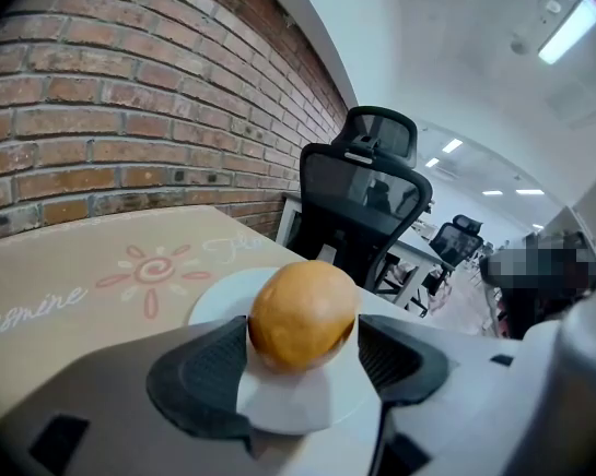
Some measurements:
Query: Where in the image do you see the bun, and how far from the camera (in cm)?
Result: <302, 313>, 7.6 centimeters
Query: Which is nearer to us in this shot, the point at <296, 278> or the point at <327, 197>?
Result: The point at <296, 278>
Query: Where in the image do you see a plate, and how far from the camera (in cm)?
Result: <215, 290>, 14.1 centimeters
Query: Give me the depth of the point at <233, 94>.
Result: 39.5 centimeters
